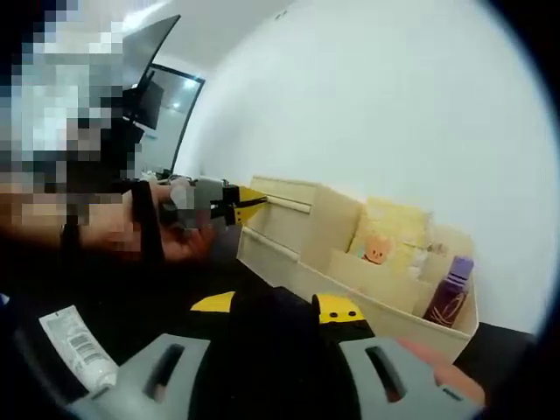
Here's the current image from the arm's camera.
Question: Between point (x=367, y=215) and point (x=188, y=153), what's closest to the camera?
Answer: It's point (x=367, y=215).

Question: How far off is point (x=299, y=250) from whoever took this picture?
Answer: The depth is 21.1 cm.

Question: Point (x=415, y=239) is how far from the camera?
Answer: 20.4 cm.

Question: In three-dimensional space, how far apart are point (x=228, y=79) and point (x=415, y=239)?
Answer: Roughly 160.5 cm in a straight line.

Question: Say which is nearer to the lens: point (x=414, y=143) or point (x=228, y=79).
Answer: Looks like point (x=414, y=143).

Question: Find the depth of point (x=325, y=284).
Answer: The depth is 17.7 cm.

